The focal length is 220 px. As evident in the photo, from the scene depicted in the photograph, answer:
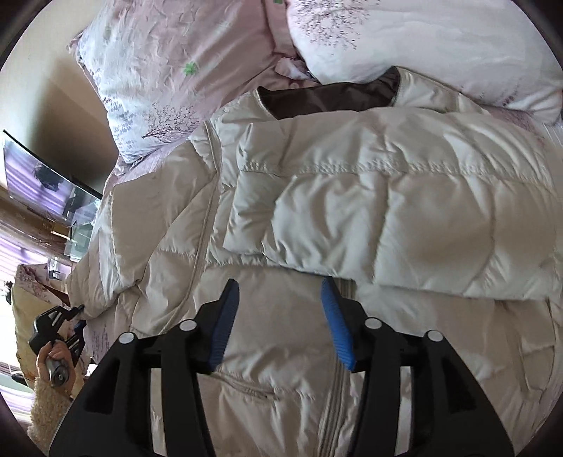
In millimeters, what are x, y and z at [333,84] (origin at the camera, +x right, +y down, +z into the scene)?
(72, -195, 234)

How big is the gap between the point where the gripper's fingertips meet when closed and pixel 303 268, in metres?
0.03

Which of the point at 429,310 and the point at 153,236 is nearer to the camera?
the point at 429,310

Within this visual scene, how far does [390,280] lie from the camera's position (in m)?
0.12

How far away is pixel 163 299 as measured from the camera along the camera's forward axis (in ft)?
0.56

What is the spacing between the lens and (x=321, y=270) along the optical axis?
0.476 ft

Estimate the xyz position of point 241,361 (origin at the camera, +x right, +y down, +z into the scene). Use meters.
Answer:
(-0.025, 0.088, 0.126)

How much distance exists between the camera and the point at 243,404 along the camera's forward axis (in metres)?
0.11

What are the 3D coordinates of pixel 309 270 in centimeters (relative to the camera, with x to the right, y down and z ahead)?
(2.1, 2.8, 14.9)

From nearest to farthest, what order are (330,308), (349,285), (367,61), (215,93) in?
1. (330,308)
2. (349,285)
3. (367,61)
4. (215,93)

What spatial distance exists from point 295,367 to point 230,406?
0.06 metres

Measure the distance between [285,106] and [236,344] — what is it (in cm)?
25.9

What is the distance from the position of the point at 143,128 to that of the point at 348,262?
0.45 m

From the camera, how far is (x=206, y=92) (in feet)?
0.92

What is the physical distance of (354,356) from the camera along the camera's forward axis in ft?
0.21

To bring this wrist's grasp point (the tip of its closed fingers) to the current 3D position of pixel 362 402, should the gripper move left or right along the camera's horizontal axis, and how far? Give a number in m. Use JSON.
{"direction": "right", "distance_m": 0.023}

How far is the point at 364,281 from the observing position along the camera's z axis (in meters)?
0.13

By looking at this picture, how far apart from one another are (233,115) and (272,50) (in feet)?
0.47

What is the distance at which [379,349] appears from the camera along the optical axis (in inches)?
2.40

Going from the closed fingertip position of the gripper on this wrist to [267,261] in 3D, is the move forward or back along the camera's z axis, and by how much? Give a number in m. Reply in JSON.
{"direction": "forward", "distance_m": 0.034}

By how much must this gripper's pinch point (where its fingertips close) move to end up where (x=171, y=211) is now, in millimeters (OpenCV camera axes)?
(-129, -59, 105)

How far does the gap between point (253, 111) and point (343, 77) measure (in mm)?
134

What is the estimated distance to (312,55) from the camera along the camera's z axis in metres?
0.22

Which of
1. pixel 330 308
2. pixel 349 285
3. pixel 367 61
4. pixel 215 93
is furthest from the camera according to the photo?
pixel 215 93

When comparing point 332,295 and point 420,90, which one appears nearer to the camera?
point 332,295

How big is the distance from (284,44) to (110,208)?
36.8cm
